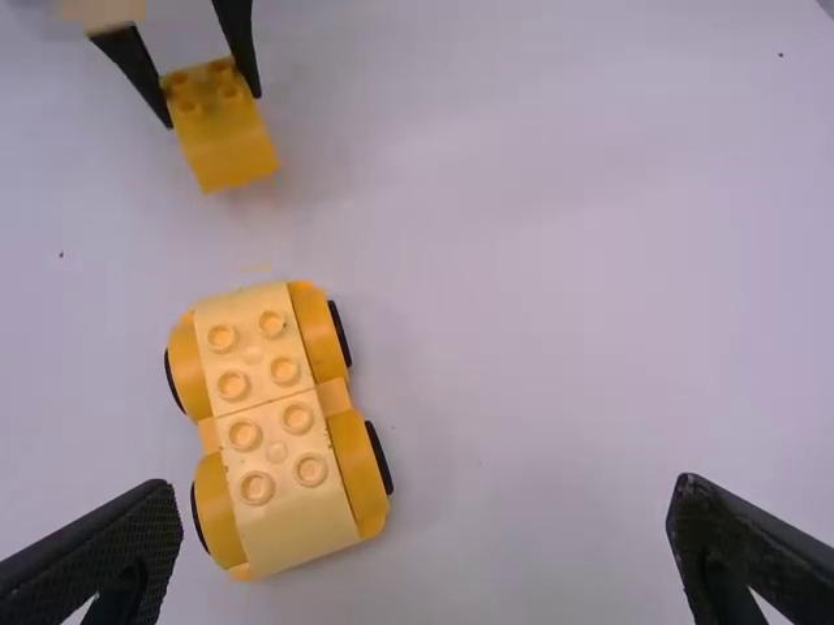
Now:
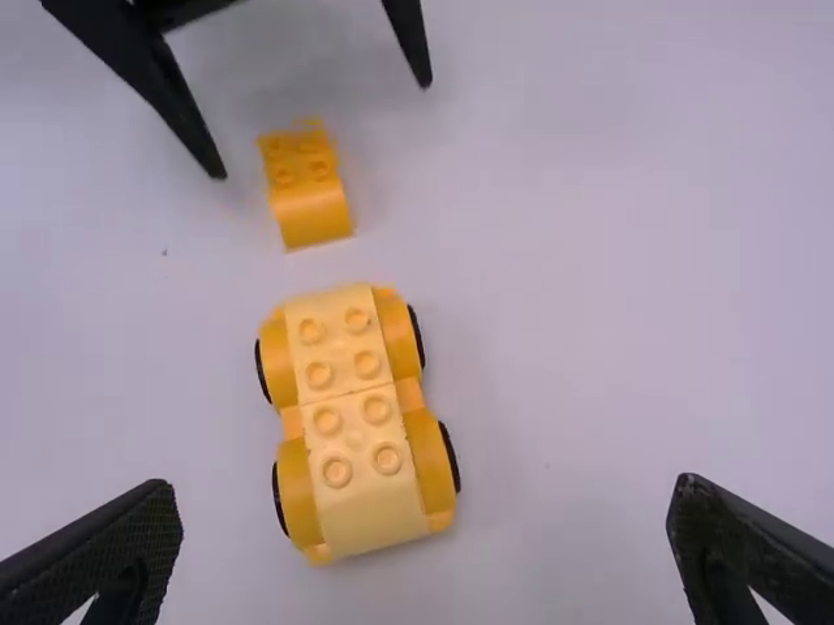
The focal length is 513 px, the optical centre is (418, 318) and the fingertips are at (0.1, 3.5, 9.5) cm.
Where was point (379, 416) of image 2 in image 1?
[301, 425]
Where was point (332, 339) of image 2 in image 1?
[246, 345]
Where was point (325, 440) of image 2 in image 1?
[243, 455]
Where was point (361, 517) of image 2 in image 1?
[286, 533]
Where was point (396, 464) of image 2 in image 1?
[321, 474]
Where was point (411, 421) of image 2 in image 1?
[335, 427]
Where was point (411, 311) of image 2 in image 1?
[332, 308]
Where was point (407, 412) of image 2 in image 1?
[332, 416]
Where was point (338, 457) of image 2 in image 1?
[257, 473]
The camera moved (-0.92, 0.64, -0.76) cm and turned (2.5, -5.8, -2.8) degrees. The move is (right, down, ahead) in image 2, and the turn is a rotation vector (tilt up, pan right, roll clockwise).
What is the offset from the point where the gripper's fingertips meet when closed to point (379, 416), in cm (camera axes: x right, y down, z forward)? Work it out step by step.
Same point in image 1: (301, 425)
Lens distortion: small
Corrected for the turn = (301, 425) rotated by (-2.5, 5.8, 2.8) degrees = (348, 442)
Disparity in x = 348 − 379 = -31 px
Pixels from centre = 348 − 418 = -70 px
Depth = (focal length × move right − pixels from centre × move ahead) / disparity = (513 × (-0.92) − (-70) × (-0.76)) / (-31) = (-471.96 − 53.2) / (-31) = -525.16 / (-31) = 16.9 cm
Right of the camera = (x − centre x) × depth / focal length = (379 − 418) × 16.9 / 513 = -1.3 cm
Down from the camera = (y − centre y) × depth / focal length = (416 − 318) × 16.9 / 513 = 3.2 cm
Offset = (right, down, depth) − fingertips = (-1.3, 3.2, 16.9) − (0.1, 3.5, 9.5) = (-1.4, -0.3, 7.4) cm
Between the fingers? no
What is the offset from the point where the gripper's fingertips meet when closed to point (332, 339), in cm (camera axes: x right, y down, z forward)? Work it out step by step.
Same point in image 1: (246, 345)
Lens distortion: small
Corrected for the turn = (246, 345) rotated by (-2.5, 5.8, 2.8) degrees = (300, 359)
Disparity in x = 300 − 332 = -32 px
Pixels from centre = 300 − 418 = -118 px
Depth = (focal length × move right − pixels from centre × move ahead) / disparity = (513 × (-0.92) − (-118) × (-0.76)) / (-32) = (-471.96 − 89.68) / (-32) = -561.64 / (-32) = 17.6 cm
Right of the camera = (x − centre x) × depth / focal length = (332 − 418) × 17.6 / 513 = -3.0 cm
Down from the camera = (y − centre y) × depth / focal length = (339 − 318) × 17.6 / 513 = 0.7 cm
Offset = (right, down, depth) − fingertips = (-3.0, 0.7, 17.6) − (0.1, 3.5, 9.5) = (-3.1, -2.8, 8.1) cm
Between the fingers? no
